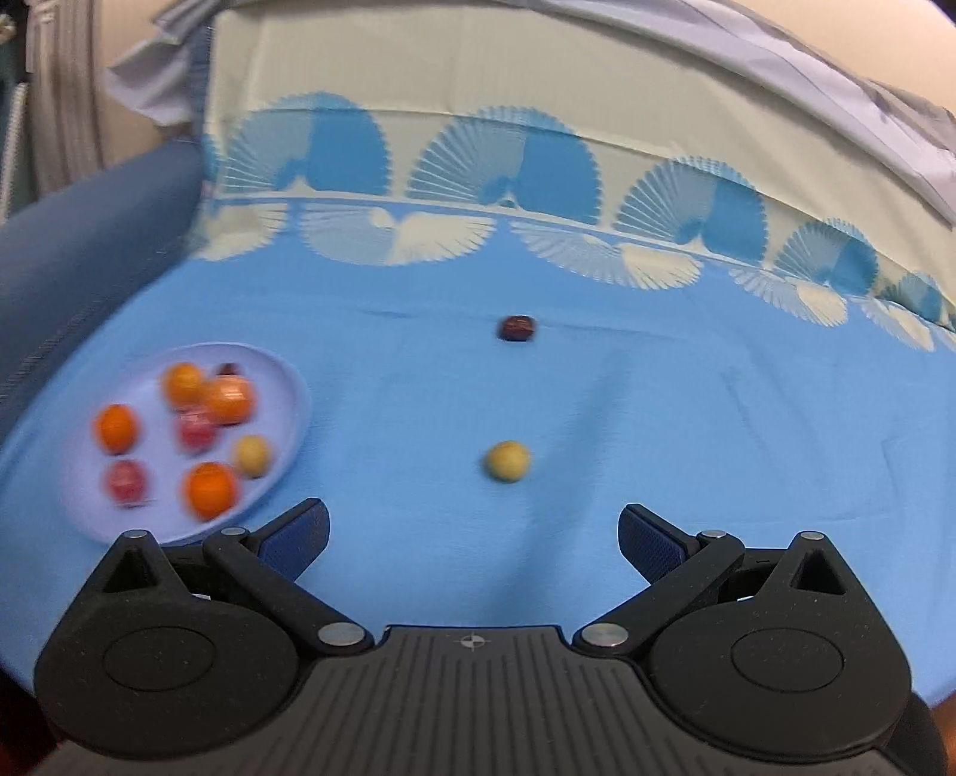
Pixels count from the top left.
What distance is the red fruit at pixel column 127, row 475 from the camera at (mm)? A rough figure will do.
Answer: about 219 millimeters
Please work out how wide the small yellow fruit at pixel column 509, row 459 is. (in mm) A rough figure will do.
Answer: about 27 millimeters
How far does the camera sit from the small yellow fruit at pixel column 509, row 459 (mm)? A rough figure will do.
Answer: about 272 millimeters
